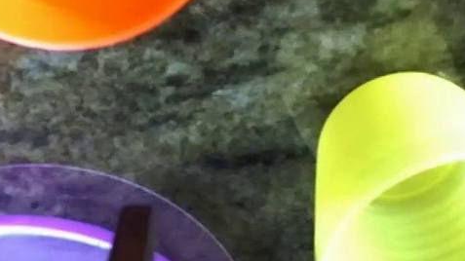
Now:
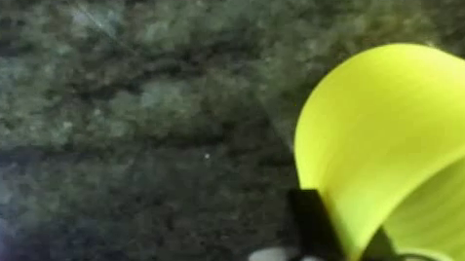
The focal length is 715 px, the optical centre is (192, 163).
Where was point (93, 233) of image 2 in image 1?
hidden
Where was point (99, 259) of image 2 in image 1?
hidden
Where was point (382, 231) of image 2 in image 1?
moved
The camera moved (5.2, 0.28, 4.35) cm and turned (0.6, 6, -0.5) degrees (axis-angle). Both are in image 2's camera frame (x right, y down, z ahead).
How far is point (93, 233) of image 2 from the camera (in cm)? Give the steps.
Same point in image 1: hidden, so can't triangulate
Estimated depth ~ 23.4 cm
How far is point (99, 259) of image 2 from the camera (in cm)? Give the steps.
Same point in image 1: hidden, so can't triangulate
Estimated depth ~ 23.9 cm
